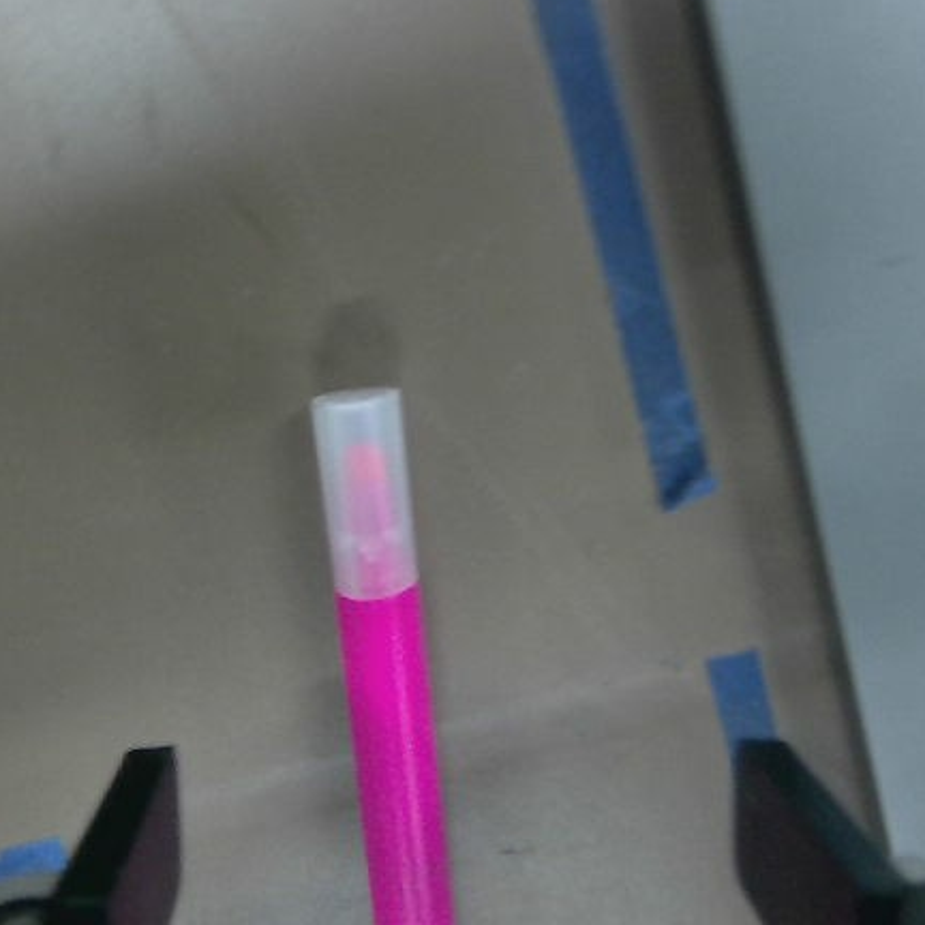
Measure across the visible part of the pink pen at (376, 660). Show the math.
True size ≈ 1.5 cm
Endpoints: (343, 664), (426, 654)
Apparent size = sqrt((426 - 343)^2 + (664 - 654)^2) = 84 px
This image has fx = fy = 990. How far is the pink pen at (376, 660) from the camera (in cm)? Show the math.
Distance = focal length * true size / apparent size = 990 * 1.5 / 84 = 17.7 cm
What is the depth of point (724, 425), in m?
0.182
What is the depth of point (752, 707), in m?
0.192
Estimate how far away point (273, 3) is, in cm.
17.2
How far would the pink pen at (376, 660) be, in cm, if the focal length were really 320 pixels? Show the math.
Distance = focal length * true size / apparent size = 320 * 1.5 / 84 = 5.7 cm
